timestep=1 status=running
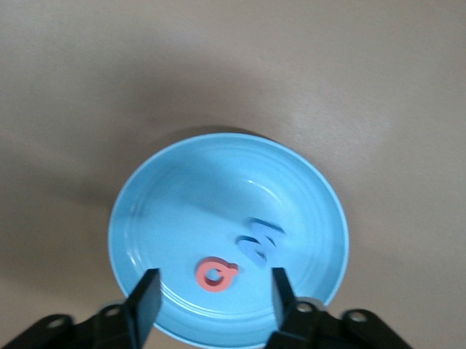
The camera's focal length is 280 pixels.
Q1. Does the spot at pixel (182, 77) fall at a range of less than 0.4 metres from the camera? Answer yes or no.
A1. yes

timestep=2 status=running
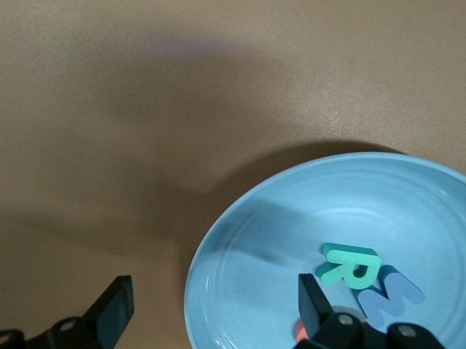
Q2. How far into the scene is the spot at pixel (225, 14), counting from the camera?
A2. about 0.147 metres

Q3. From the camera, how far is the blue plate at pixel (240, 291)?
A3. about 0.182 metres

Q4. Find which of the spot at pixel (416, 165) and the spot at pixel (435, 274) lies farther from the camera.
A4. the spot at pixel (435, 274)

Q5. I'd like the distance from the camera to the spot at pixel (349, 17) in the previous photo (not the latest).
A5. about 0.209 metres

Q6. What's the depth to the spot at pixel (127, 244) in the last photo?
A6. about 0.186 metres

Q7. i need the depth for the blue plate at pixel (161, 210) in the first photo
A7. about 0.241 metres

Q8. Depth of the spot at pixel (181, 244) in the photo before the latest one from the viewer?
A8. about 0.250 metres

